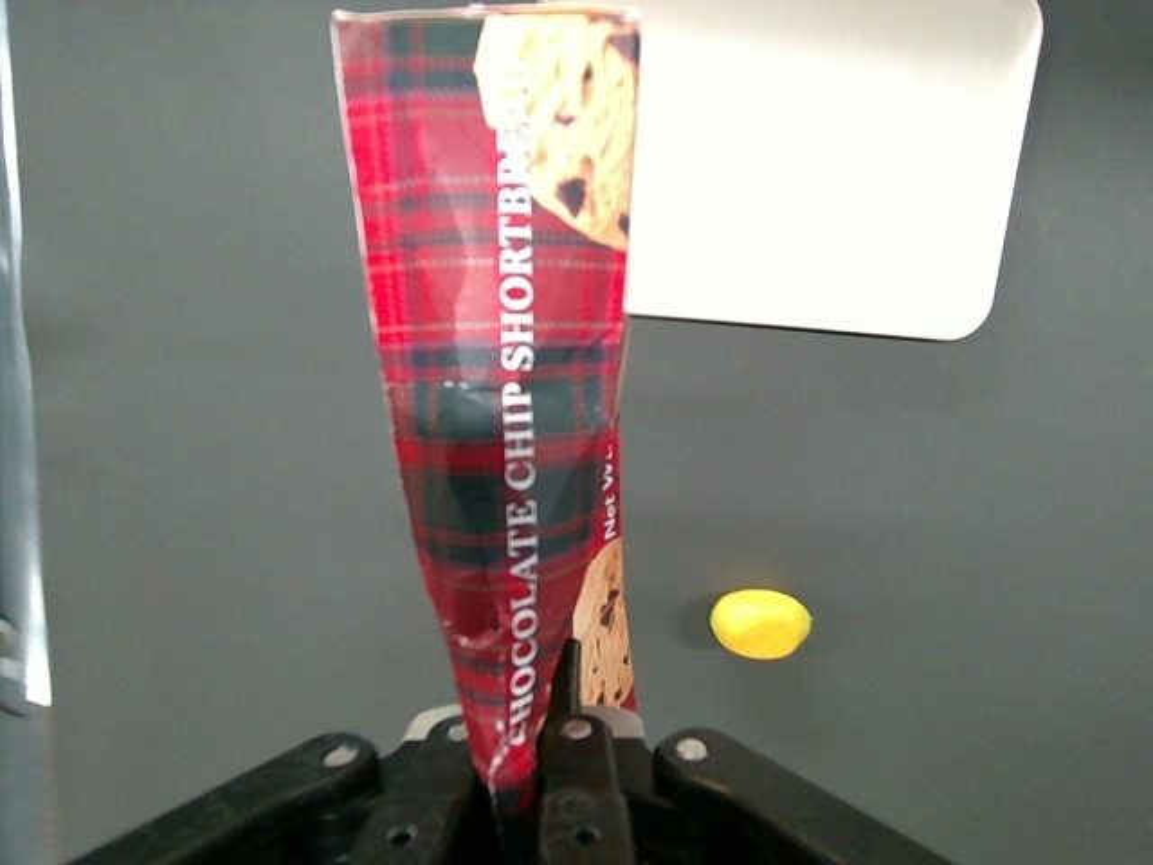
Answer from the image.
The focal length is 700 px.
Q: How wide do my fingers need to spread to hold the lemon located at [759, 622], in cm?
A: approximately 5.6 cm
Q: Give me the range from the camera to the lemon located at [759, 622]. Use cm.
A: approximately 57.7 cm
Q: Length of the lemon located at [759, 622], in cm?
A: approximately 8.4 cm
